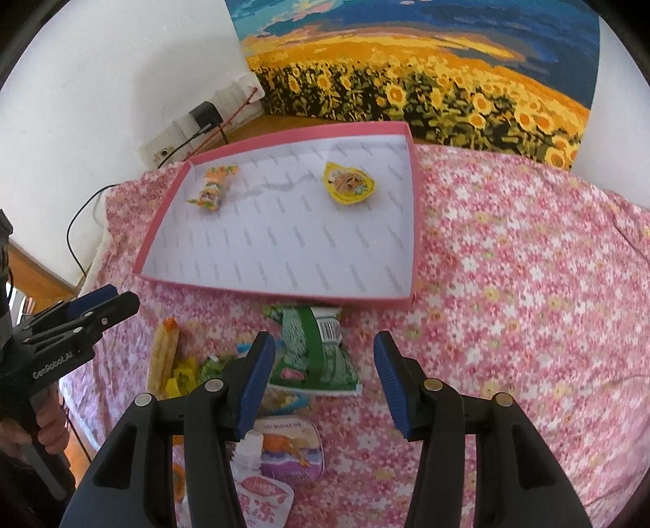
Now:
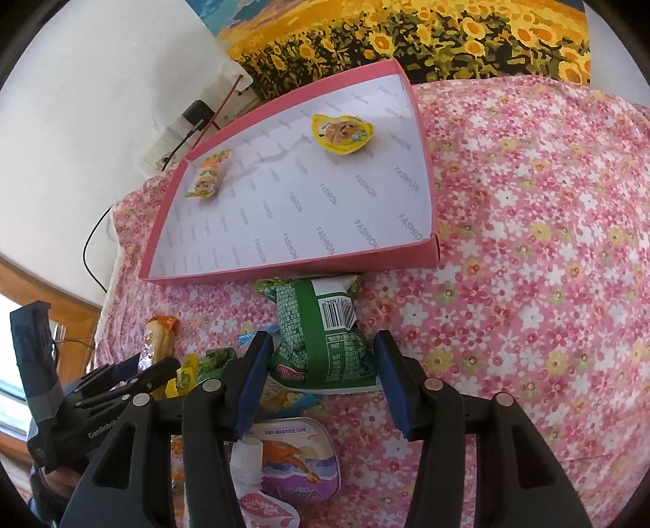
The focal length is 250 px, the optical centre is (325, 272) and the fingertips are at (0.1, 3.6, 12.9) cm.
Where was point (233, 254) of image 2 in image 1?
[234, 270]
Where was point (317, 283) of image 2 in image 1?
[315, 309]
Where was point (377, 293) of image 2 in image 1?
[360, 324]
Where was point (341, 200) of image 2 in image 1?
[339, 245]
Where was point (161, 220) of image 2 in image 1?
[159, 219]
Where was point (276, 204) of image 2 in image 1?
[279, 233]
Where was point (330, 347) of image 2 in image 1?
[326, 354]
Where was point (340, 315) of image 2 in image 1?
[333, 332]
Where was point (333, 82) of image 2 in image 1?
[347, 128]
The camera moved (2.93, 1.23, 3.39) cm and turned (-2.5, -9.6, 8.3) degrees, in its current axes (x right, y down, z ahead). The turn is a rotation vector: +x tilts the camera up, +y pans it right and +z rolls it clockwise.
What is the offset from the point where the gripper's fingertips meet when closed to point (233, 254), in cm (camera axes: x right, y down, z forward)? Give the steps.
Same point in image 1: (234, 270)
Lens distortion: small
With the camera's turn undone = (234, 270) rotated by (2.5, 9.6, -8.3) degrees = (279, 269)
Disparity in x = 279 - 233 = 46 px
Pixels from centre = 279 - 325 = -46 px
Depth = (focal length × move right - pixels from centre × move ahead) / disparity = (250 × 2.93 - (-46) × 3.39) / 46 = (732.5 - (-155.94)) / 46 = 888.44 / 46 = 19.3 cm
Right of the camera ≈ -7.5 cm
Down from the camera ≈ -1.5 cm
From the fingertips = (right, down, depth) - fingertips = (-7.5, -1.5, 19.3) - (0.1, 3.6, 12.9) = (-7.6, -5.1, 6.4) cm
Would the fingertips close on that exact spot? no
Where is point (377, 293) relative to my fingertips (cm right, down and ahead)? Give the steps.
Same point in image 1: (360, 324)
Lens distortion: small
With the camera's turn undone = (360, 324) rotated by (2.5, 9.6, -8.3) degrees = (410, 306)
Disparity in x = 410 - 377 = 33 px
Pixels from centre = 410 - 325 = 85 px
Depth = (focal length × move right - pixels from centre × move ahead) / disparity = (250 × 2.93 - 85 × 3.39) / 33 = (732.5 - 288.15) / 33 = 444.35 / 33 = 13.5 cm
Right of the camera = (x - centre x) × depth / focal length = (377 - 325) × 13.5 / 250 = 2.8 cm
Down from the camera = (y - centre y) × depth / focal length = (293 - 272) × 13.5 / 250 = 1.1 cm
From the fingertips = (right, down, depth) - fingertips = (2.8, 1.1, 13.5) - (0.1, 3.6, 12.9) = (2.7, -2.5, 0.6) cm
Would the fingertips close on that exact spot? no
